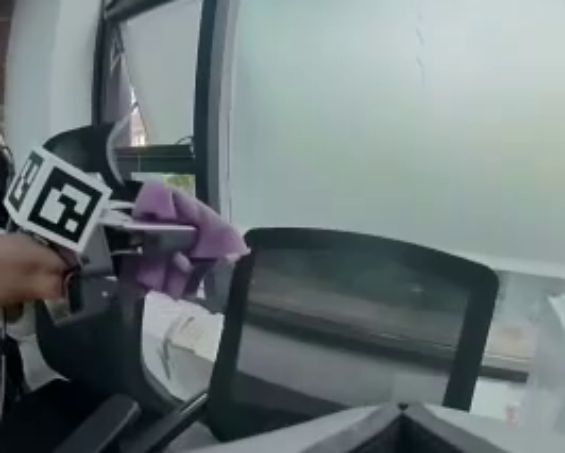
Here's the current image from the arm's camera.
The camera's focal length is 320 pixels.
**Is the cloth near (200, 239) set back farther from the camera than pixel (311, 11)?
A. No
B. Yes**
A

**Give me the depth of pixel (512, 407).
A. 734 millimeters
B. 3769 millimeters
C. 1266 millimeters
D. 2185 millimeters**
A

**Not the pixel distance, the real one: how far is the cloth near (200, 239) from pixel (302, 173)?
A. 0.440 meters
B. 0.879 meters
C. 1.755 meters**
B

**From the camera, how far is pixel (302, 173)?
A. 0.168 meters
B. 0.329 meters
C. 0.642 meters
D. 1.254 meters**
D

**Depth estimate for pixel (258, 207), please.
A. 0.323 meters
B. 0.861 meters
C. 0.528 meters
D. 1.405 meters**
D

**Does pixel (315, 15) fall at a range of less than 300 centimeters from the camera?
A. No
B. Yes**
B

